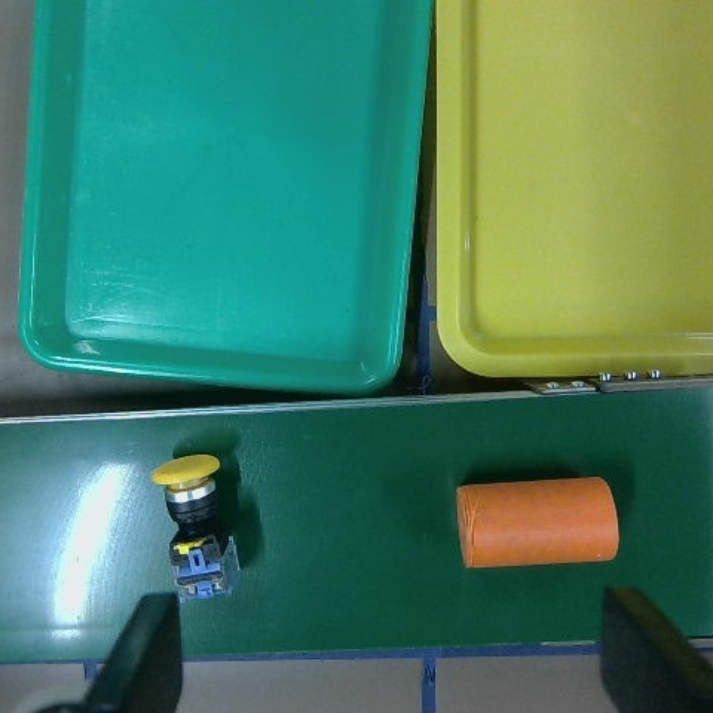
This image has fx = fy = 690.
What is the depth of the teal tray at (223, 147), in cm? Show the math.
Physical size ≈ 24.9 cm
Opposite edges: (27, 175), (413, 198)
Size in the image = √((413 - 27)² + (198 - 175)²) = 387 px
Depth = focal length × physical size / size in the image = 690 × 24.9 / 387 = 44.4 cm
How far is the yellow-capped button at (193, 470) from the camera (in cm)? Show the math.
Physical size ≈ 3.8 cm
Opposite edges: (152, 478), (219, 466)
Size in the image = √((219 - 152)² + (478 - 466)²) = 68 px
Depth = focal length × physical size / size in the image = 690 × 3.8 / 68 = 38.6 cm
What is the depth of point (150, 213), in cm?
46.7
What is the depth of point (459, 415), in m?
0.403
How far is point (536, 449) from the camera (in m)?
0.403
